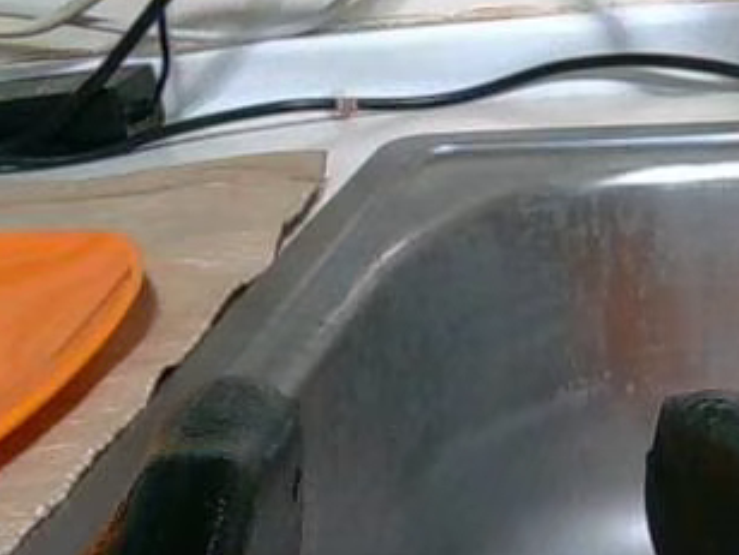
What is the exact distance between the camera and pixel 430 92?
470 millimetres

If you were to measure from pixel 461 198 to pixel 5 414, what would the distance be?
7.68 inches

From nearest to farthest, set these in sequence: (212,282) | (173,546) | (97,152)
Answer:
(173,546), (212,282), (97,152)

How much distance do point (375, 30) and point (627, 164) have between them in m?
0.172

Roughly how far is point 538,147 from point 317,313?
147 millimetres

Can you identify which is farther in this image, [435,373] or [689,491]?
[435,373]

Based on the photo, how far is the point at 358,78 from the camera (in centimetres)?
48.3

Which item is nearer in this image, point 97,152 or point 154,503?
point 154,503

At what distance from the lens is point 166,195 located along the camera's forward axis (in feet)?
1.294

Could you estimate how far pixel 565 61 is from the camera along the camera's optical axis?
1.478 feet

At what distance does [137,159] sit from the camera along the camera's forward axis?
1.534 ft

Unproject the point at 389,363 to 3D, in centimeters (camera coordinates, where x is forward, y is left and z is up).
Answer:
(30.7, -0.7, -2.8)

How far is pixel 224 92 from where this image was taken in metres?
0.503

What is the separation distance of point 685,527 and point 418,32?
1.347ft

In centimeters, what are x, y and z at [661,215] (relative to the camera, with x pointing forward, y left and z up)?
(36.5, -11.1, 2.3)

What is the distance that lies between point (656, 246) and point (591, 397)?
0.065 meters

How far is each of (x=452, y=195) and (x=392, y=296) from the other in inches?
2.55

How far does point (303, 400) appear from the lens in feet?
0.838

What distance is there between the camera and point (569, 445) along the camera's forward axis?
38.4cm

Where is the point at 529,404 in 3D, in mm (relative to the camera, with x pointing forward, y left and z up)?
(372, -63, -50)

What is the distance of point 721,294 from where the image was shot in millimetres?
371

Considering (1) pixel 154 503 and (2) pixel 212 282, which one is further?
(2) pixel 212 282

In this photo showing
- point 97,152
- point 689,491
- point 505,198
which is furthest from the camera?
point 97,152
